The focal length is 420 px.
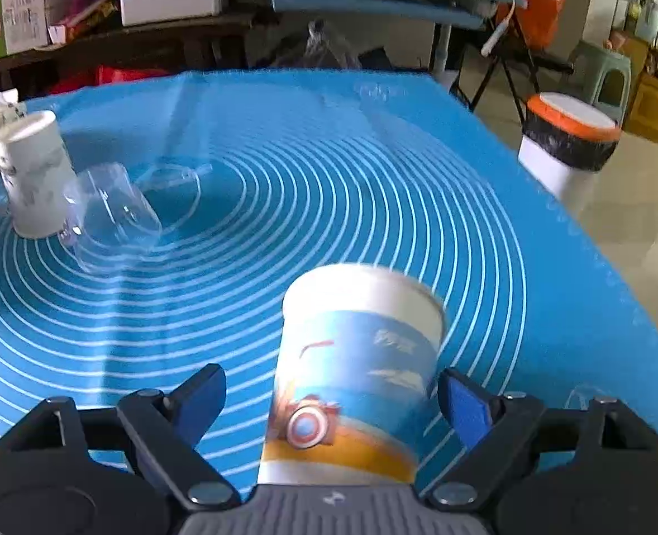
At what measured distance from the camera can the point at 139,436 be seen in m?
0.076

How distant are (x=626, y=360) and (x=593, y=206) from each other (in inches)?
50.53

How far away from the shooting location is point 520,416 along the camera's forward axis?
8.6 centimetres

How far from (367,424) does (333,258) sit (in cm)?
14.5

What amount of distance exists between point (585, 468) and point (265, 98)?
46.2 centimetres

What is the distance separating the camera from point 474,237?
0.269m

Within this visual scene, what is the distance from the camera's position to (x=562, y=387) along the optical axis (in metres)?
0.181

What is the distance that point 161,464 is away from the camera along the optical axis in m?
0.068

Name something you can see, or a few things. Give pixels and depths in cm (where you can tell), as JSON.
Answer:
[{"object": "clear plastic cup", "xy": [111, 215]}, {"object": "white cup", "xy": [36, 176], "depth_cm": 22.3}]

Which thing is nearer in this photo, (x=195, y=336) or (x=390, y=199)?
(x=195, y=336)

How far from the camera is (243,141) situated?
355mm

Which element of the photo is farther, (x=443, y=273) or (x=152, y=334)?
(x=443, y=273)

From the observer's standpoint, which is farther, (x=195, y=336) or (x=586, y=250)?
(x=586, y=250)

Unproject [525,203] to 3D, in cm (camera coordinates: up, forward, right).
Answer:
(5.2, 30.9, 15.9)

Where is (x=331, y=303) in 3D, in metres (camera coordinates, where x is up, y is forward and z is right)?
(-0.011, 0.131, 0.001)

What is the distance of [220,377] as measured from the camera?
133 millimetres

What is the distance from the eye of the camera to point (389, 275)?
0.133 m

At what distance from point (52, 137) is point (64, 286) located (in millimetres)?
103
